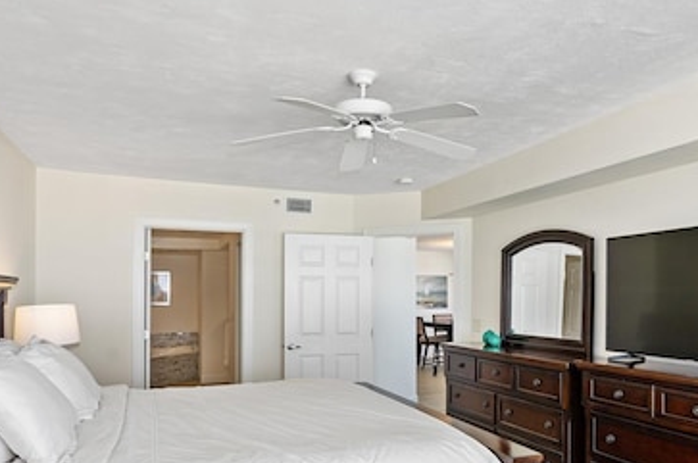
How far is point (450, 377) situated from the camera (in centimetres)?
468

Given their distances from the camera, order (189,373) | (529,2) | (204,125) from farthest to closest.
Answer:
1. (189,373)
2. (204,125)
3. (529,2)

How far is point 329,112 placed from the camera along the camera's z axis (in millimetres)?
2734

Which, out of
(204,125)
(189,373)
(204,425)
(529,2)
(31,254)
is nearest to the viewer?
(529,2)

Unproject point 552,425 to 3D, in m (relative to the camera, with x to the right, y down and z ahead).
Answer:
(1.31, 1.25, 3.58)

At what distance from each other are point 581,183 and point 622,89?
98cm

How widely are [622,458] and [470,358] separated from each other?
5.13 ft

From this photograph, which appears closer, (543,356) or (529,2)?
(529,2)

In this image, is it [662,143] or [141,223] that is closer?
[662,143]

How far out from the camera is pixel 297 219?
237 inches

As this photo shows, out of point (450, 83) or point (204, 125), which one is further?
point (204, 125)

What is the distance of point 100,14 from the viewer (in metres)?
2.48

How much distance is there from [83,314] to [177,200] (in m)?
1.27

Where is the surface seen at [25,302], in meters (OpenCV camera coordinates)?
(-2.47, 0.57, 4.80)

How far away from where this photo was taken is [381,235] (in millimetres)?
6018

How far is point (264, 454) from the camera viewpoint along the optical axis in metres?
2.22

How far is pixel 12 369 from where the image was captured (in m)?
2.31

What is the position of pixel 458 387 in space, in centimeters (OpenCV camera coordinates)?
(89, 125, 457)

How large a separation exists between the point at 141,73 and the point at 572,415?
3.06 meters

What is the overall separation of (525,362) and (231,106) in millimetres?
2432

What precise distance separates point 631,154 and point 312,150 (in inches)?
84.8

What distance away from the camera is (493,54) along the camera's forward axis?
2675 millimetres

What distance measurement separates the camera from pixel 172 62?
292 cm
